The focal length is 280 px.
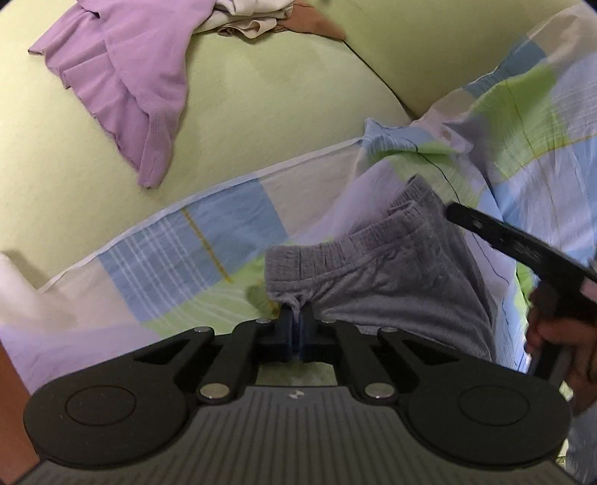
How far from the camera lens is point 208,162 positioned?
223 mm

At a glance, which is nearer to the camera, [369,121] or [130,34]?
[130,34]

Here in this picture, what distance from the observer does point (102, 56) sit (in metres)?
0.175

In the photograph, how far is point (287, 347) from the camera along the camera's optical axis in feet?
0.317

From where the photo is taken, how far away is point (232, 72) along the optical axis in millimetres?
251

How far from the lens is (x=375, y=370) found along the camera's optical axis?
0.222ft

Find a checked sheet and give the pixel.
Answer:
(178,254)

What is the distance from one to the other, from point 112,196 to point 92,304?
0.085 m

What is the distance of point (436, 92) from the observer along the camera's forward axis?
35.0 centimetres

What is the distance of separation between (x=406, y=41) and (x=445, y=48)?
6.0 centimetres

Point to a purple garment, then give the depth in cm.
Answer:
(122, 85), 18.9 cm

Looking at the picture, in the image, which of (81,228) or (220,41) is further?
(220,41)

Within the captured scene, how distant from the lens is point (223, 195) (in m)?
0.224

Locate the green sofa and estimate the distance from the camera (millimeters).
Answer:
(280,92), 276 millimeters

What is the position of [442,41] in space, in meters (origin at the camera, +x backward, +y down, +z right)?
(-0.282, -0.291, 0.207)

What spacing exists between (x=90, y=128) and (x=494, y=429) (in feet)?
0.974

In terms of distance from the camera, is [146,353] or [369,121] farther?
[369,121]

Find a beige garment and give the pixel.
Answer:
(245,17)

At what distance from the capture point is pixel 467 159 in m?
0.362

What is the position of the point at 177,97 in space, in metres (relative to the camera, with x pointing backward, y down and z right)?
(-0.212, -0.133, -0.110)

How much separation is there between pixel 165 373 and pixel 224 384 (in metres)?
0.017
